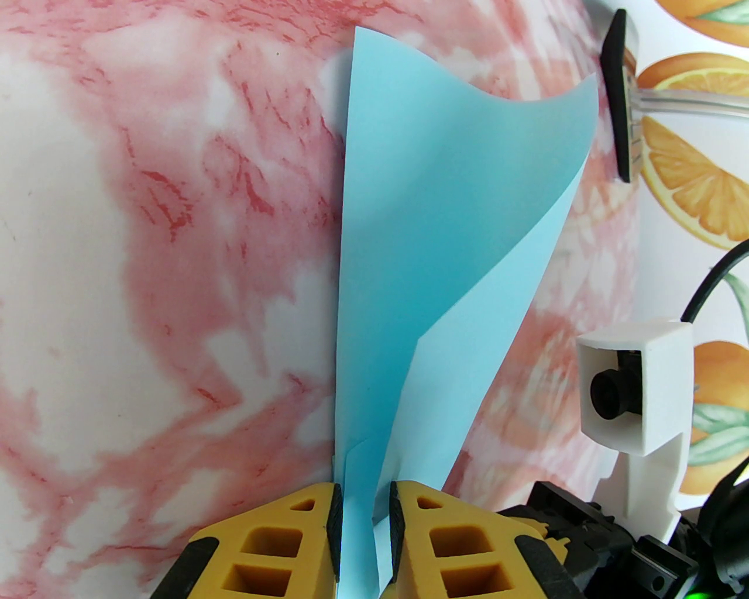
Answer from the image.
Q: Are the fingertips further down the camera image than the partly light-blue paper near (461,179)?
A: Yes.
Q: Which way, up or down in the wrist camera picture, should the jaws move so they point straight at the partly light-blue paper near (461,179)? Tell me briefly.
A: Up, in the camera frame.
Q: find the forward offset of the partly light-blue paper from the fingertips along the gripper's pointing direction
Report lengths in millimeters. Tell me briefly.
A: The partly light-blue paper is 47 mm ahead.
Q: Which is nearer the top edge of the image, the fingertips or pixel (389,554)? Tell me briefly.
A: The fingertips are nearer the top of the image than pixel (389,554).
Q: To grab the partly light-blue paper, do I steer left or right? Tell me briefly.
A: My answer: right.
